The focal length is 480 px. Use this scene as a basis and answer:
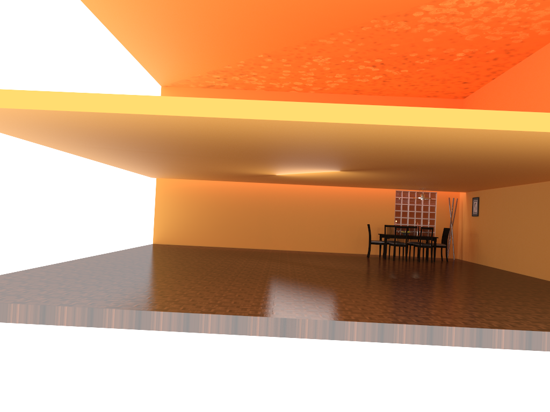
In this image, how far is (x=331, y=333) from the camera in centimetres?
410

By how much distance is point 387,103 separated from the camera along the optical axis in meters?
12.6

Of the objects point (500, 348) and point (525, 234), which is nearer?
point (500, 348)

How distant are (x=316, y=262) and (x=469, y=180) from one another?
10.8 feet

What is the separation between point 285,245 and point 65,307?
28.3 ft

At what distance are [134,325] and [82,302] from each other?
0.60m

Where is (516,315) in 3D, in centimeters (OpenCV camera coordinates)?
(241, 109, 475)

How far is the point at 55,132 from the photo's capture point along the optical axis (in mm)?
5469

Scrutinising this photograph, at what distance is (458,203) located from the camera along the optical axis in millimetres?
12455

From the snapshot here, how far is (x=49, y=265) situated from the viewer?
6.93m

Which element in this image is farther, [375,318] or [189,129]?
[189,129]

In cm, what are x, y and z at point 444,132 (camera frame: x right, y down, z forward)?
(154, -67, 434)

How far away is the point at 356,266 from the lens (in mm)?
9078

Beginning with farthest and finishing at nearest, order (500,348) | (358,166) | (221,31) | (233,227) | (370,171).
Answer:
(233,227) > (221,31) > (370,171) > (358,166) > (500,348)

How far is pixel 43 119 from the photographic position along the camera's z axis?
184 inches

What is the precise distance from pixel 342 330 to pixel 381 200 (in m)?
8.76

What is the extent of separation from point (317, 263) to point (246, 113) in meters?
5.55

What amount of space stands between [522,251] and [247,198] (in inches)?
258

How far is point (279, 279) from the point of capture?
6663 millimetres

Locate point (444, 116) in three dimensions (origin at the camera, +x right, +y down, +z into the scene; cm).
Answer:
(147, -77, 413)

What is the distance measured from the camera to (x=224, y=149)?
6235 millimetres

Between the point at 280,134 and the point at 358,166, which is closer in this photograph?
the point at 280,134

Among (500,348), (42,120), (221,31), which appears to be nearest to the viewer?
(500,348)
